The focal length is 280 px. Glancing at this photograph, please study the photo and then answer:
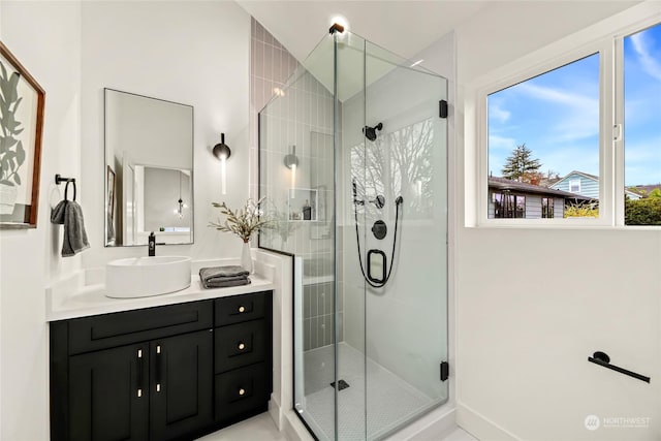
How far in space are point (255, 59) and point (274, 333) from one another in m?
2.27

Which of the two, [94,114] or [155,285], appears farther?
[94,114]

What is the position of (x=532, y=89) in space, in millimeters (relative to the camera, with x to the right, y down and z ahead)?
(1129, -733, 1542)

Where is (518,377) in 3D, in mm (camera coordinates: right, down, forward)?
(1016, 847, 1487)

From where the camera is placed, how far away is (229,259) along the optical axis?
7.48 ft

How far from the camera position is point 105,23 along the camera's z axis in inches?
72.9

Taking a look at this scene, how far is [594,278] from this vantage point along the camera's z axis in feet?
3.94

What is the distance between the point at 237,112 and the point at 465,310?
7.51 ft

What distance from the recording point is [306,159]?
1.76 metres

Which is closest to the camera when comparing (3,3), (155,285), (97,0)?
(3,3)

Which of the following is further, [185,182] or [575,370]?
[185,182]

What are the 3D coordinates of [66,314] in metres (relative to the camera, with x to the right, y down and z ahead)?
(-1.26, 0.45, 1.31)

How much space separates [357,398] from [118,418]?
1264mm

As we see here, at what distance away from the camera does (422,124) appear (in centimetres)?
184

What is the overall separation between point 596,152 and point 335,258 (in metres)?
1.34

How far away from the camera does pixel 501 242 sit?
1.55 metres

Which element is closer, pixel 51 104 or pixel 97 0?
pixel 51 104

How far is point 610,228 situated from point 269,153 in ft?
6.79

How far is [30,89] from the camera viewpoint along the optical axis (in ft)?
3.56

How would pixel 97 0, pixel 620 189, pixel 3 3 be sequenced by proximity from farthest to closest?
pixel 97 0, pixel 620 189, pixel 3 3

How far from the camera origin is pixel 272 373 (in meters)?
1.86

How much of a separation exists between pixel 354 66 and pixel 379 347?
5.77ft

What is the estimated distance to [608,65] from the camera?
48.8 inches
